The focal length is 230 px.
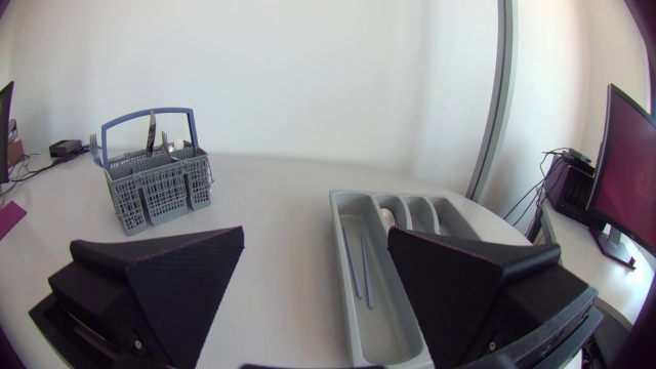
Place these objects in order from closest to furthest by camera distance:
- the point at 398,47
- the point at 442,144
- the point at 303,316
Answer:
the point at 303,316
the point at 398,47
the point at 442,144

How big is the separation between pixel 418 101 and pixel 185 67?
0.833m

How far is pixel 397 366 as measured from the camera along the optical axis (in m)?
0.171

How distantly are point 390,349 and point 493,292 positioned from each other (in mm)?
261

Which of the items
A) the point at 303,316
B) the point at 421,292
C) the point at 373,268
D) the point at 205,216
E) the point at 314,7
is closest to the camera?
the point at 421,292

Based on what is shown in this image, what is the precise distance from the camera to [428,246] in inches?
2.73

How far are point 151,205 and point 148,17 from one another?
2.489 feet

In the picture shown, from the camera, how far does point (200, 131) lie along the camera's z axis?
0.751 metres

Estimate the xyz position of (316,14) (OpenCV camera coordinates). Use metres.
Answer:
(-0.008, -0.503, 0.620)

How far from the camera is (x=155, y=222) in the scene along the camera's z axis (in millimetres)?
371

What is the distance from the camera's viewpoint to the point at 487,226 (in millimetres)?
483

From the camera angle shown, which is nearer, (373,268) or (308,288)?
(308,288)

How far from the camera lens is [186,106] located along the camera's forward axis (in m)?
0.712

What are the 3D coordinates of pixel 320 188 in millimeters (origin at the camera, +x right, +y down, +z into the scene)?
(4, 40, 612)

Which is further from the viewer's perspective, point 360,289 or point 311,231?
point 311,231

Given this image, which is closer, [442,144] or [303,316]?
[303,316]

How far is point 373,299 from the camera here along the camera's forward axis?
0.293 m

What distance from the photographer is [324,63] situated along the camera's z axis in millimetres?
687

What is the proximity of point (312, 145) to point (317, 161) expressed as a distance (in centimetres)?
5.9

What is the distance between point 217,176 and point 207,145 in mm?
230

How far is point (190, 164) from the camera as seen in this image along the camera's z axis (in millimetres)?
405

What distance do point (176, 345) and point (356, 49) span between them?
2.582 feet

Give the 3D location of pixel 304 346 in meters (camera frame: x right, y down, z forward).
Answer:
(-0.016, 0.205, 0.218)
